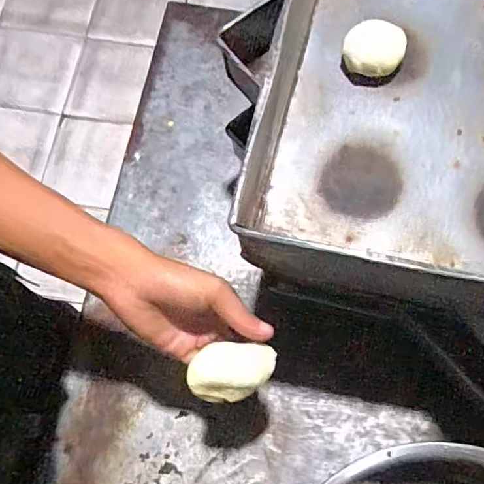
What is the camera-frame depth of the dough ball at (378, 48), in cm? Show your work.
Edge pixels: (341, 47), (406, 47)
Actual size parallel to the image plane ≈ 5.8 cm
Size in the image = 406 - 341 = 65 px
Focal length ≈ 480 px
Distance from the camera = focal length * actual size / size in the image = 480 * 5.8 / 65 = 42.8 cm
